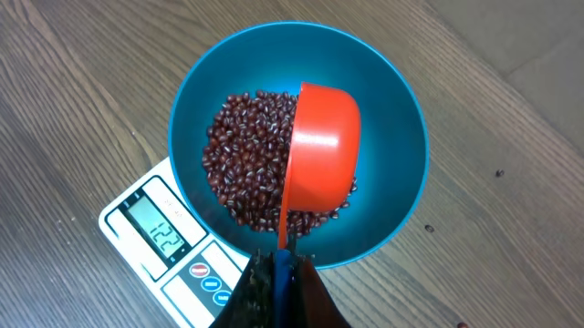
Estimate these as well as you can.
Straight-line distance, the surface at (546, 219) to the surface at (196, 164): 36 cm.
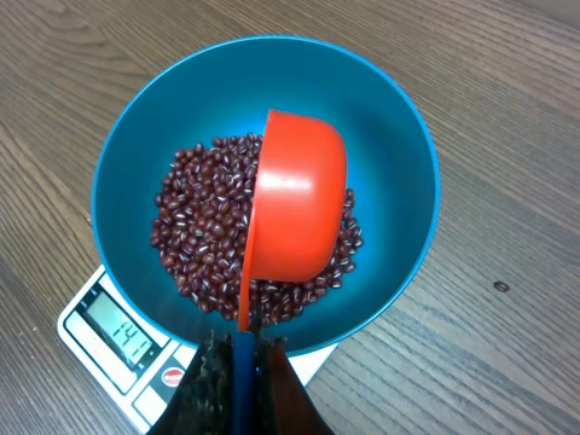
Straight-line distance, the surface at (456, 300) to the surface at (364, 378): 8 cm.
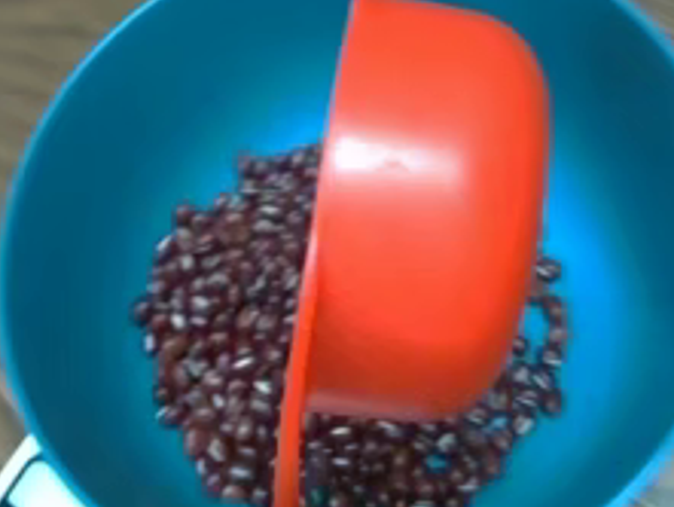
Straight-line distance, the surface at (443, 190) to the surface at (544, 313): 15 cm.
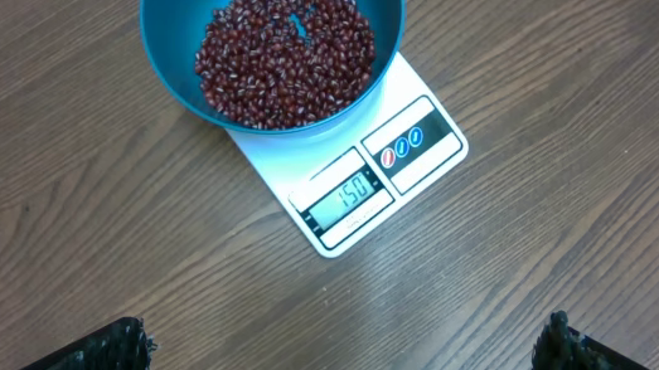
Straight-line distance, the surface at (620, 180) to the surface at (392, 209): 20 cm.
